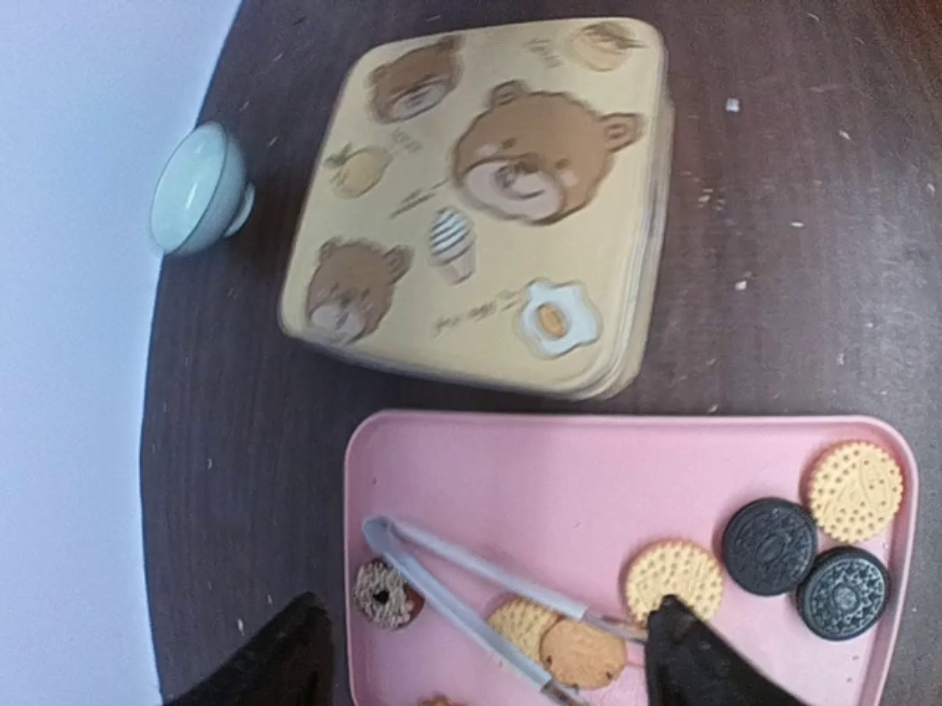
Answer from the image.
L/R offset from the fingertips to the lid located at <476, 219>: left by 0.006 metres
sideways move to the pink tray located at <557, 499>: right by 0.034 metres
the tan cookie located at <855, 491> left-right relation to gripper: right
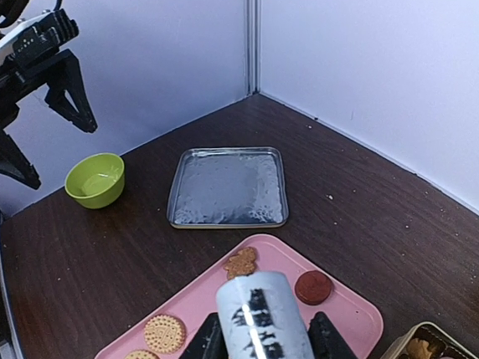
L/R offset from the fingertips to the tan cookie located at <164, 333>: left by 0.115 metres
sideways move to the silver tray located at <226, 187>: left by 0.064 metres
the pink tray located at <356, 317> left-right relation to gripper: right
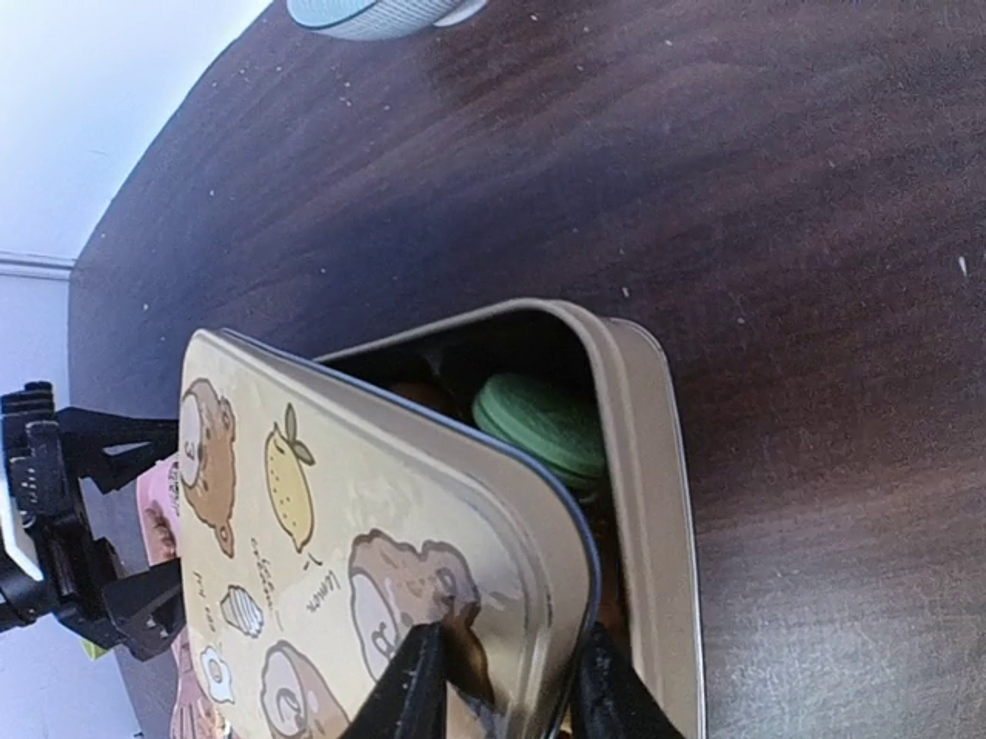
L/R offset from the fingertips to the lid located at <350, 516>: left by 0.035 metres
